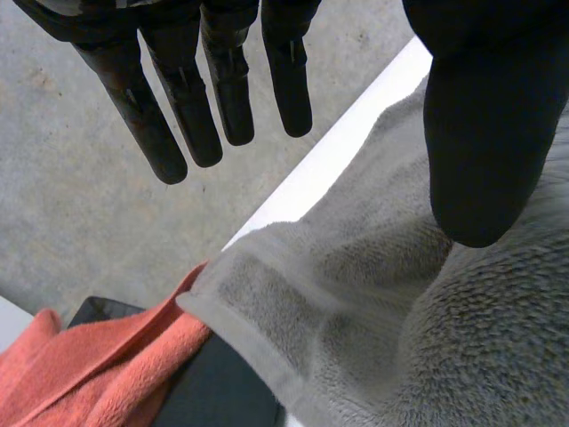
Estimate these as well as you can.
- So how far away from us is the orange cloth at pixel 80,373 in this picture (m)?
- About 0.291 m.
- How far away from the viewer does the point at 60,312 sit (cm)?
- About 61.9 cm.
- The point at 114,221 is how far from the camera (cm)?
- About 61.6 cm.
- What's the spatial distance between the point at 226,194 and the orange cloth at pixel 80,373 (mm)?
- About 409 mm.
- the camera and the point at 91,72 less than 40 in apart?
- Yes.
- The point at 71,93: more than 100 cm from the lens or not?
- No.
